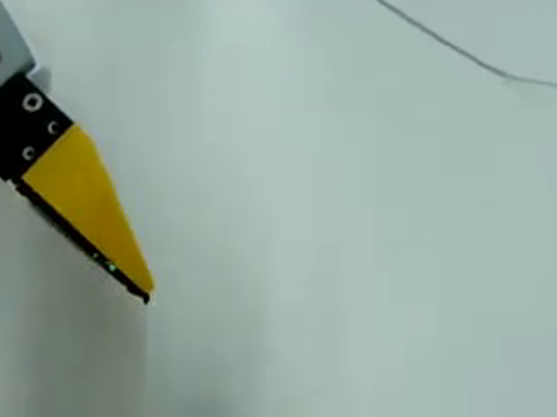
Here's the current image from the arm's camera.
[request] What's the distance to point (548, 284) from the camera position?
[reply] 19.8 cm
[request] quick check: point (4, 368) or point (476, 368) closer to cam?
[reply] point (4, 368)
[request] What's nearer the camera in this picture, point (4, 378) or point (24, 272)?
[reply] point (4, 378)
[request] How far is it from point (4, 378) over to point (24, 272)?
[reply] 4.4 cm
[request] what's the gap in depth from point (62, 178) to point (262, 336)
[reply] 6.3 cm
[request] Find the real distance, not the image one, between point (62, 178) and point (4, 368).
[reply] 9.1 cm
[request] From point (476, 368), how far is point (548, 284)?
[reply] 7.4 cm
